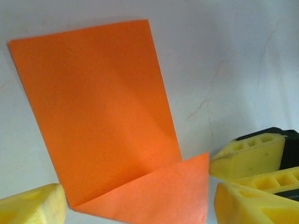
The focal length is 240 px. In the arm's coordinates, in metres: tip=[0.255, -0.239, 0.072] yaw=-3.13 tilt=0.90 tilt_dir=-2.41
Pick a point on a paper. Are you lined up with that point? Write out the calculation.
Paper: pixel (100, 114)
Going straight down, the gripper lands at: (73, 176)
Offset right in the image ≈ 0.017 m
Offset up in the image ≈ 0.036 m
Image right, in the arm's axes = (cos(yaw), sin(yaw)) = (cos(-3.13), sin(-3.13)) = (-1.000, -0.012)
Image up, in the arm's axes = (-sin(yaw), cos(yaw)) = (0.012, -1.000)
Move = offset right * image right + offset up * image up = 0.017 * (-1.000, -0.012) + 0.036 * (0.012, -1.000) = (-0.017, -0.036) m
Goal = tip + move = (0.255, -0.239) + (-0.017, -0.036) = (0.238, -0.275) m
Length of the move = sqrt((-0.017)^2 + (-0.036)^2) = 0.040 m
Lined up (within 0.02 m)? 0.040 >= 0.02, so no
